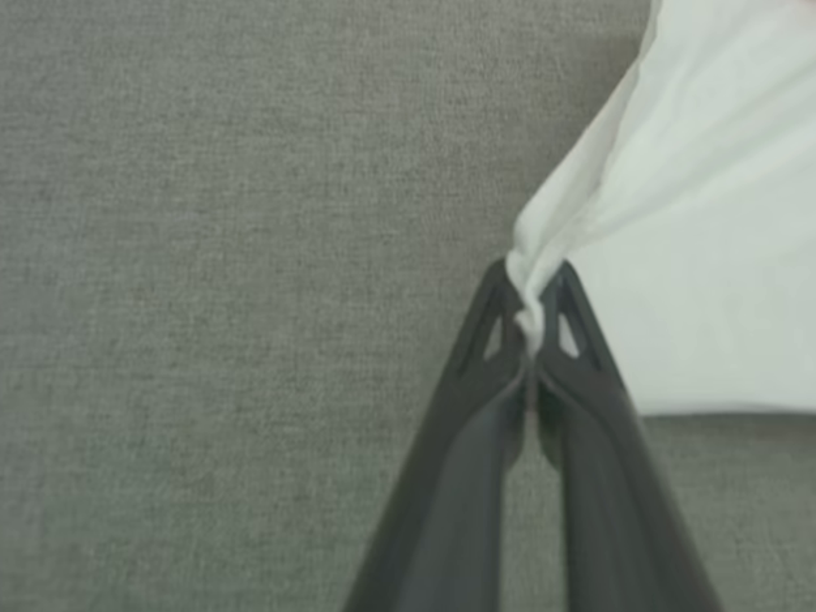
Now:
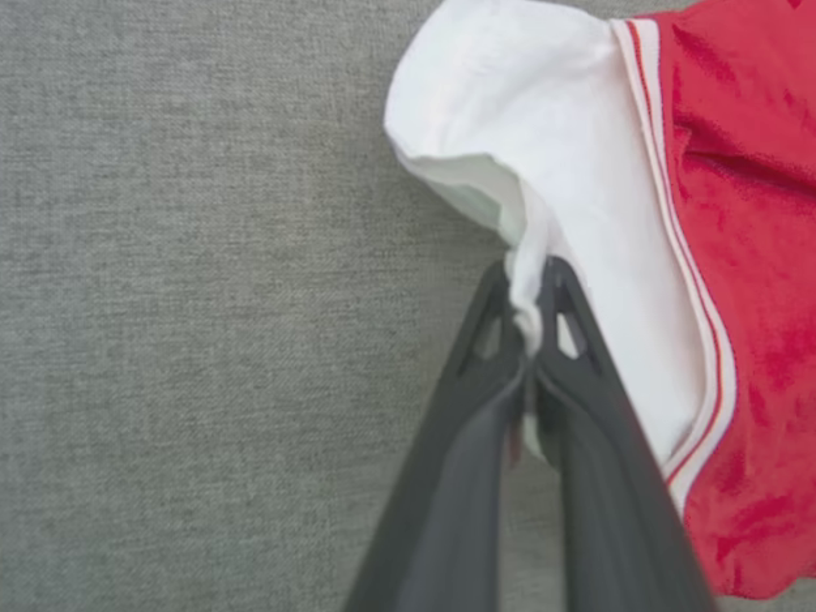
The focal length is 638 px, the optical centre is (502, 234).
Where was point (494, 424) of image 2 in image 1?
on the gripper
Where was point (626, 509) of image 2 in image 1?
on the gripper
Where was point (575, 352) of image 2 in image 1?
on the gripper
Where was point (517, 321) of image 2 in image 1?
on the gripper
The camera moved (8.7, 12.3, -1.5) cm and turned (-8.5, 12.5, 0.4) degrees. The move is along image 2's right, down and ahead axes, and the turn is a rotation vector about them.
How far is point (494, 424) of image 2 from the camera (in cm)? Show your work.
In image 1: it moves with the camera, so can't triangulate
Depth ≈ 7.3 cm
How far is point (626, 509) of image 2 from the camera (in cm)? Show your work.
In image 1: it moves with the camera, so can't triangulate
Depth ≈ 6.3 cm
